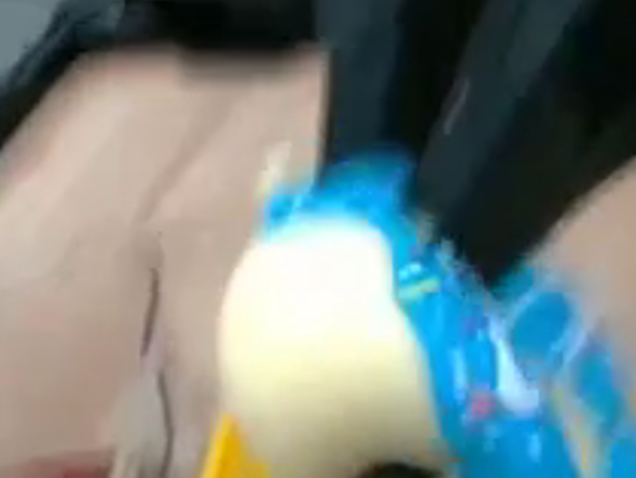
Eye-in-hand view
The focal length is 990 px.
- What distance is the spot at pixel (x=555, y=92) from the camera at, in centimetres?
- around 13.3 cm
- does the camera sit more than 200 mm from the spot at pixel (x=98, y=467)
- yes
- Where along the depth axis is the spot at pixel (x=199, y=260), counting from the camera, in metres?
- around 0.503 m
